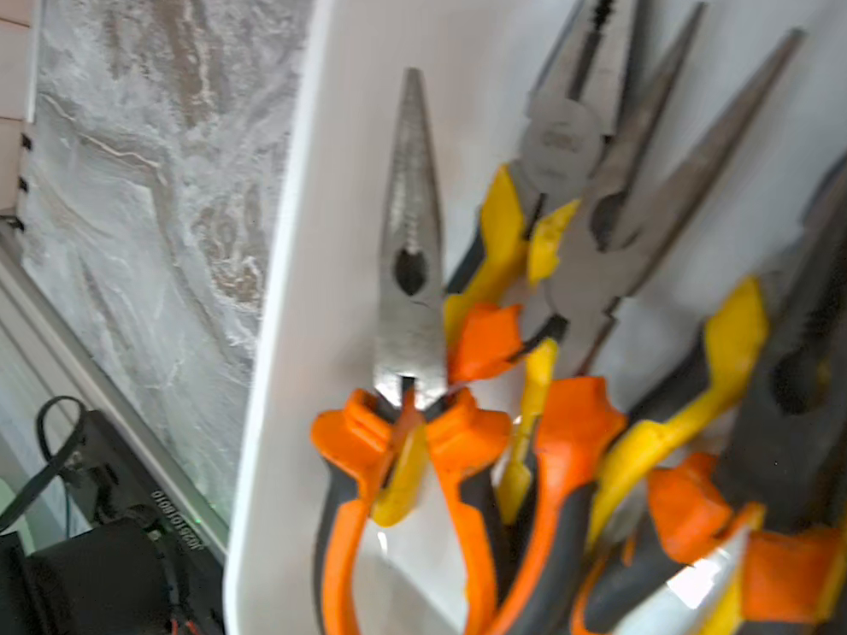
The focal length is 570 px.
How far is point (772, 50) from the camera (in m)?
0.125
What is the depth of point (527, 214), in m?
0.151
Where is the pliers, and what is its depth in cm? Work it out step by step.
Pixel: (574, 101)
Edge pixels: (525, 128), (598, 163)
Size in pixels = sqrt((598 - 525)**2 + (163 - 128)**2) = 81 px
True size ~ 2.0 cm
Distance from the camera = focal length * true size / size in pixels = 570 * 2.0 / 81 = 14.1 cm
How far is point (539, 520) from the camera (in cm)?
14.2
